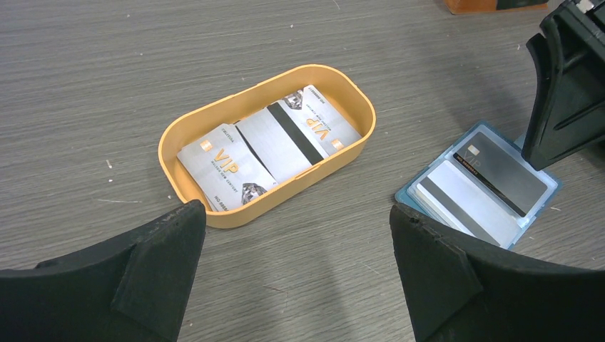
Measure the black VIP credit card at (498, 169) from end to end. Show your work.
Physical size ≈ 8.5 cm
Opposite edges: (466, 142), (535, 202)
Apparent size = √((535 − 466)² + (202 − 142)²) = 91 px
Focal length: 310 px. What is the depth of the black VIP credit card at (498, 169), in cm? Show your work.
Depth = focal length × physical size / apparent size = 310 × 8.5 / 91 = 29.0 cm
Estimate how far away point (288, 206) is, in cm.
27.7
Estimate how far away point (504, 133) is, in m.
0.35
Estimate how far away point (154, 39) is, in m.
0.36
